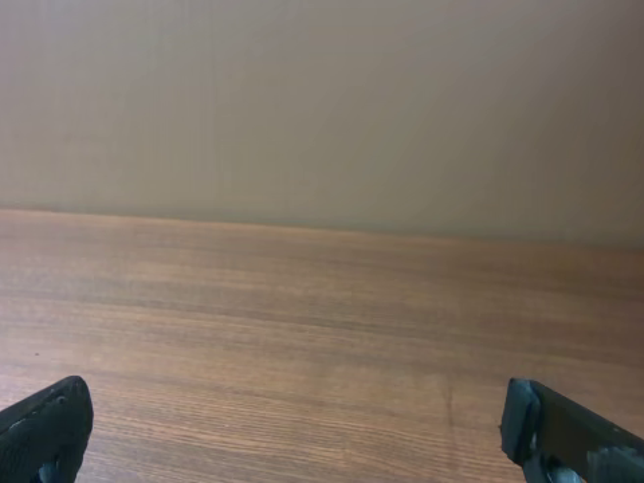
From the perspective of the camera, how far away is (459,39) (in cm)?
52.4

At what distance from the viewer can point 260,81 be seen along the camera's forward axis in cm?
56.9

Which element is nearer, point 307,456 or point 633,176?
point 307,456

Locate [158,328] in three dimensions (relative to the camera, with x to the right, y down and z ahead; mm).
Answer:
(-158, 84, 414)

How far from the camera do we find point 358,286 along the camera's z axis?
493mm

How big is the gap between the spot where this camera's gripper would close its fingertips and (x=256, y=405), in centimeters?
25.8

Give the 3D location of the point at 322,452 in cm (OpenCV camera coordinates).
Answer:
(0.0, 14.4, 29.7)

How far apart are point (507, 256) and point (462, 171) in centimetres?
12.7

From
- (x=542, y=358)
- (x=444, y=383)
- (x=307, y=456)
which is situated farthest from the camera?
(x=542, y=358)

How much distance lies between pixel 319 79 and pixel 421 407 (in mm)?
412

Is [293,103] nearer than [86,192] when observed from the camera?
Yes

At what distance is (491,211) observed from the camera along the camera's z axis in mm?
611

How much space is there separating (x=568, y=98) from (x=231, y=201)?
0.46 m

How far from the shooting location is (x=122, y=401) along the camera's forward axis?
1.082 ft

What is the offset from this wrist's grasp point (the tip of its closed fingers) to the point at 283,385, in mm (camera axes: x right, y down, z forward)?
(-27, 82, 257)

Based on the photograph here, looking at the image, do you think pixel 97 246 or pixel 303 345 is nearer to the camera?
pixel 303 345

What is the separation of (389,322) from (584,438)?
36.5 centimetres

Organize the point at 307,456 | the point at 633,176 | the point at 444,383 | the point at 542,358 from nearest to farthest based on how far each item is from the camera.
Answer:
the point at 307,456 → the point at 444,383 → the point at 542,358 → the point at 633,176

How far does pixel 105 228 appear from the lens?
61.9 cm

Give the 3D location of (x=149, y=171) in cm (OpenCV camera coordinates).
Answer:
(-25.9, -10.6, 64.1)

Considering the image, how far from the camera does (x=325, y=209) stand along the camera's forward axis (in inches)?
25.10

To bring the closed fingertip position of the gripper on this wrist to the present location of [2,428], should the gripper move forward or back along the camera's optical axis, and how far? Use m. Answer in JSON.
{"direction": "back", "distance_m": 0.029}

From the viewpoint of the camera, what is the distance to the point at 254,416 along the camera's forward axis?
1.057 feet

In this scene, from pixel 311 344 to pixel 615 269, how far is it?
1.307ft

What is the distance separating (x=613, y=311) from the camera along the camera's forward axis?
0.46m

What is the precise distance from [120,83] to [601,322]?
2.135ft

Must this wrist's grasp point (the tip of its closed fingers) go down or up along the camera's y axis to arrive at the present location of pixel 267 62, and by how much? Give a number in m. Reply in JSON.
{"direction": "up", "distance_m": 0.266}
